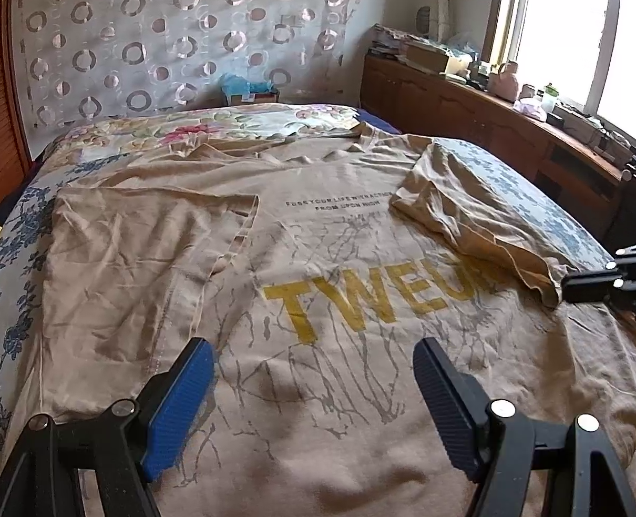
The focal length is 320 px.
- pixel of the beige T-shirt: (x=321, y=330)
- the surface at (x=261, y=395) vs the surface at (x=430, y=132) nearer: The surface at (x=261, y=395).
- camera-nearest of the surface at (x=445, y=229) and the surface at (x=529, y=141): The surface at (x=445, y=229).
